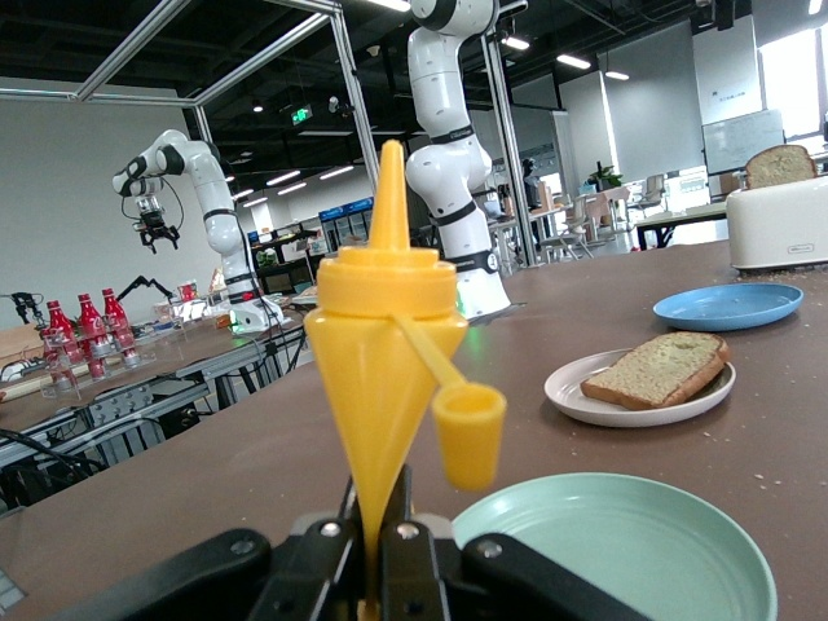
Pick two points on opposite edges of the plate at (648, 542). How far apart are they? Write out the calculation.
Real span: about 18.4 cm
Edge pixels: (501, 490), (776, 597)
Apparent span = sqrt((776 - 501)^2 + (597 - 490)^2) = 295 px
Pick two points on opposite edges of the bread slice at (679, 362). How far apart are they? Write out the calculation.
Real span: about 14.3 cm
Edge pixels: (613, 403), (720, 338)
Apparent span = sqrt((720 - 613)^2 + (403 - 338)^2) = 125 px
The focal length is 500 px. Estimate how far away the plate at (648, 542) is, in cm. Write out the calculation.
Depth = focal length * real span / apparent span = 500 * 18.4 / 295 = 31.2 cm
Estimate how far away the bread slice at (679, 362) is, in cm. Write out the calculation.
Depth = focal length * real span / apparent span = 500 * 14.3 / 125 = 57.2 cm
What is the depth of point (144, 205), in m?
2.035
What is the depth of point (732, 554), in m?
0.292
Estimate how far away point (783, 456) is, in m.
0.399
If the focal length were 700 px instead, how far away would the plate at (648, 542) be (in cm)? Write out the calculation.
Depth = focal length * real span / apparent span = 700 * 18.4 / 295 = 43.7 cm
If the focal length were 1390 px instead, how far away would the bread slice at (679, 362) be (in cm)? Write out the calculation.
Depth = focal length * real span / apparent span = 1390 * 14.3 / 125 = 159.0 cm
